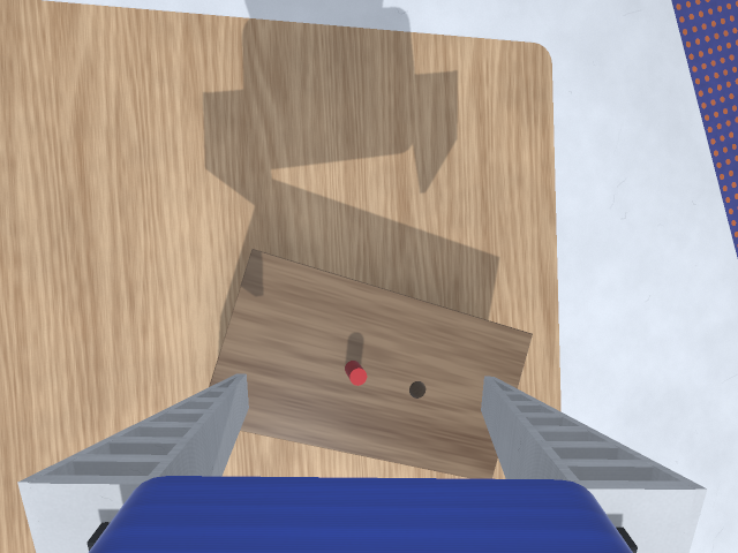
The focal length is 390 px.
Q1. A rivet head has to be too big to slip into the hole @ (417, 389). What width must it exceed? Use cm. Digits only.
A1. 1.0

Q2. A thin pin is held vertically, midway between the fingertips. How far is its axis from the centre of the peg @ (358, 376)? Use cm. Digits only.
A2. 0.7

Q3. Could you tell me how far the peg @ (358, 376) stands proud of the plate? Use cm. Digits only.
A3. 1.7

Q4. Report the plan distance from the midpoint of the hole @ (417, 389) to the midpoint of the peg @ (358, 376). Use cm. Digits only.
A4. 4.0

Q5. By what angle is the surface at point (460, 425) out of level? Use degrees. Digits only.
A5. 0

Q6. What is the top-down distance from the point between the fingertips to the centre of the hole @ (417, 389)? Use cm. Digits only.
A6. 4.6

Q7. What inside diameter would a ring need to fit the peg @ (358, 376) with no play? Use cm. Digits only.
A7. 0.9

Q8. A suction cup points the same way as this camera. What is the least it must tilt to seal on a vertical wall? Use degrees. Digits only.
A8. 78

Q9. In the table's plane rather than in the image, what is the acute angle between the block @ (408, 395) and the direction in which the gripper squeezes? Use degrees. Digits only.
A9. 16

